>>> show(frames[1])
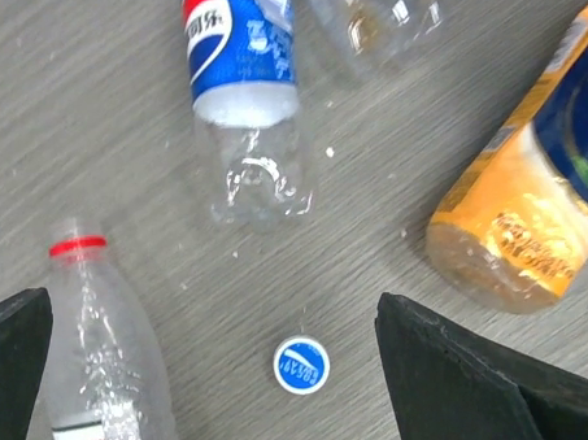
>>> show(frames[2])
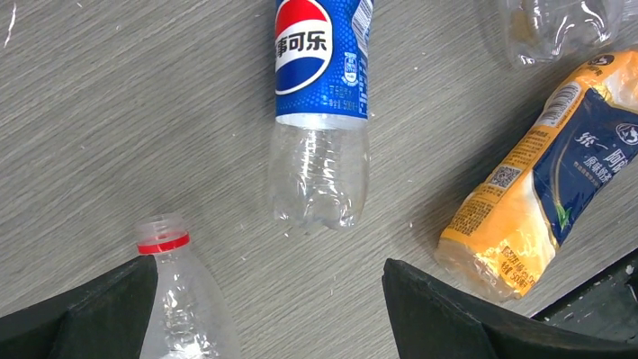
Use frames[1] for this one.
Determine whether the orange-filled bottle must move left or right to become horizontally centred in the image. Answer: Left.
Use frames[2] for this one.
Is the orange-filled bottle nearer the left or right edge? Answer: Right.
